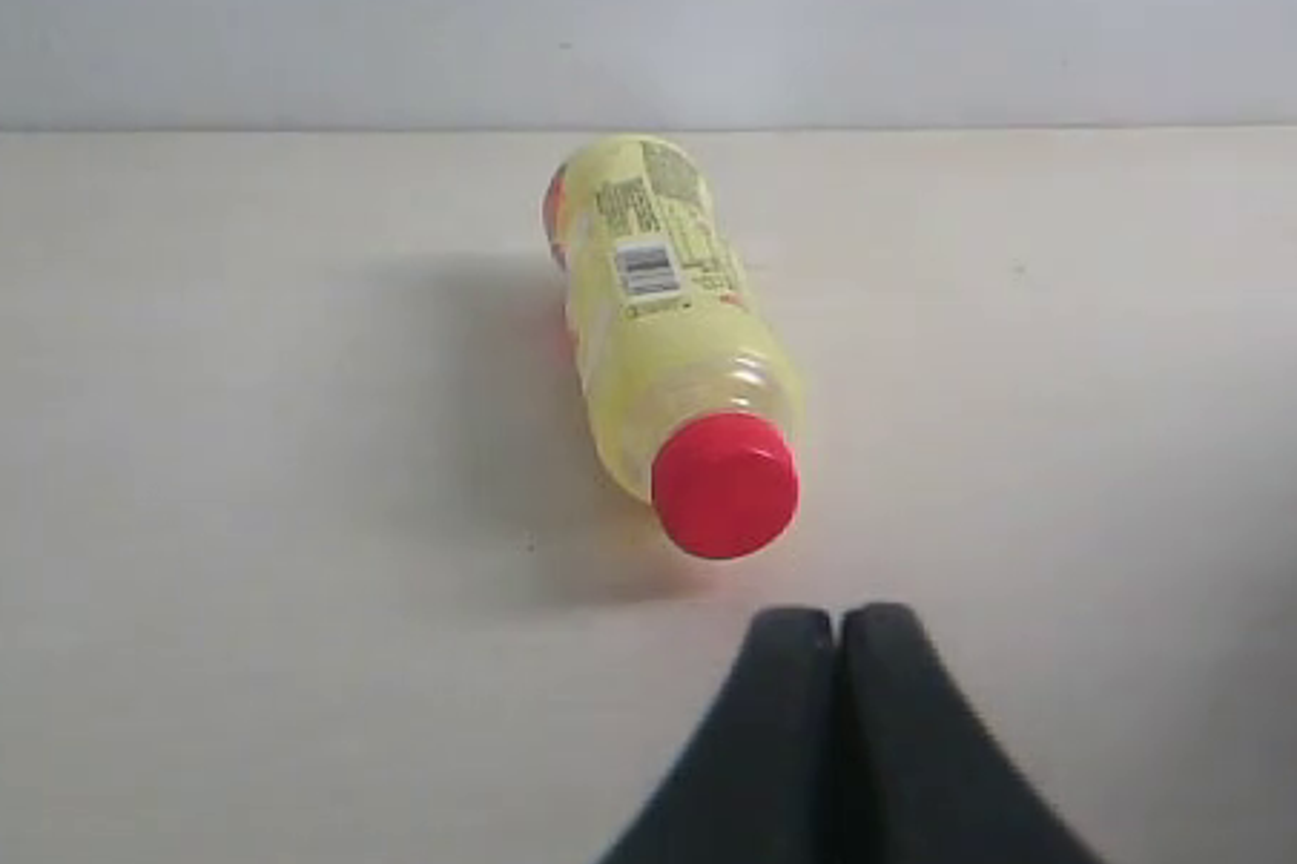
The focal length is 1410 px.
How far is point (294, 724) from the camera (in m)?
0.367
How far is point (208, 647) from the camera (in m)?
0.390
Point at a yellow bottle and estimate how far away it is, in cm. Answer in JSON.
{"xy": [692, 394], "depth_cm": 38.6}
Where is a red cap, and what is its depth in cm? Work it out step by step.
Position in the image: (724, 475)
Edges: (652, 486), (796, 486)
Span in pixels = 796 - 652 = 144 px
True span: about 3.8 cm
Depth = focal length * true span / span in pixels = 1410 * 3.8 / 144 = 37.2 cm
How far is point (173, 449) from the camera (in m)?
0.466
